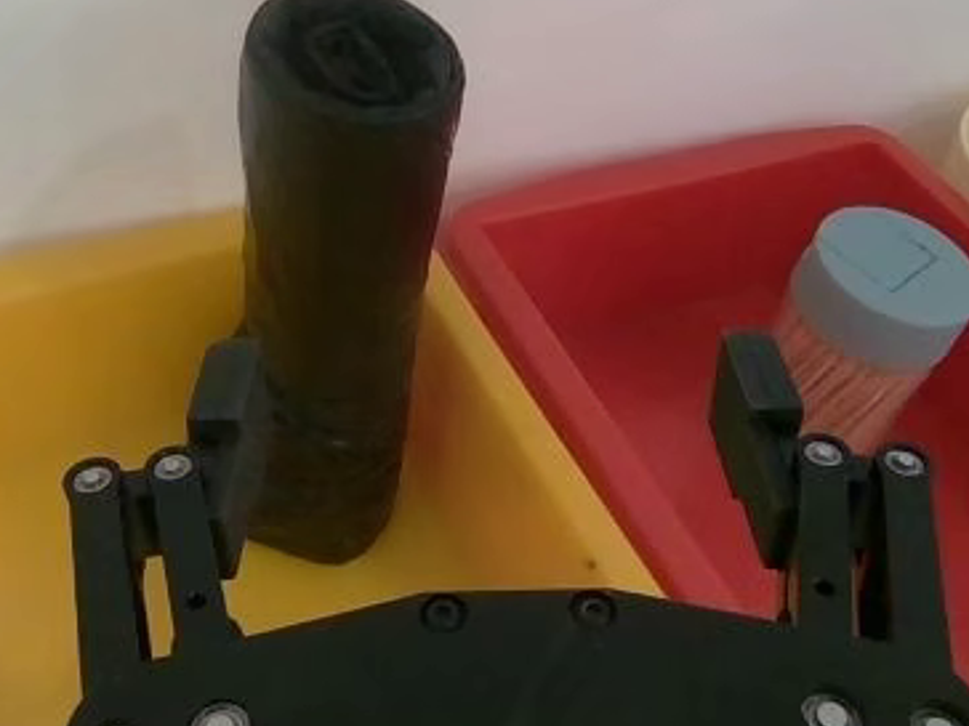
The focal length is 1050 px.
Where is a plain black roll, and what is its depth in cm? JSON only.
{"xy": [342, 301], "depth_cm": 22.9}
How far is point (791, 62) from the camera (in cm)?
36.7
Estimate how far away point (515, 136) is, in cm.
33.3
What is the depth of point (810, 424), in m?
0.33
